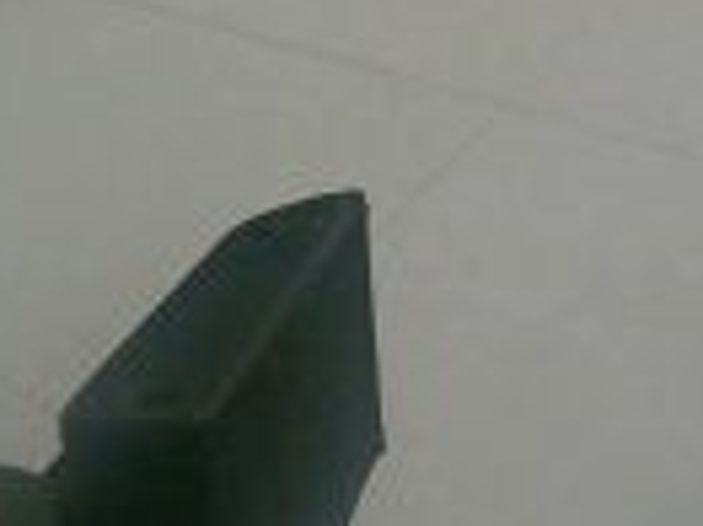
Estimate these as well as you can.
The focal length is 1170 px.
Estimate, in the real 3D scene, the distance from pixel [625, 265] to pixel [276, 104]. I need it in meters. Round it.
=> 0.09 m.
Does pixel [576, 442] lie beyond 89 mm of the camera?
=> Yes.
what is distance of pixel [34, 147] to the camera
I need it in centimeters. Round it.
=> 26 cm.
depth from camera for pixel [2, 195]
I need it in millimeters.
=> 254 mm.
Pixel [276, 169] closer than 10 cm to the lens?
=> No.
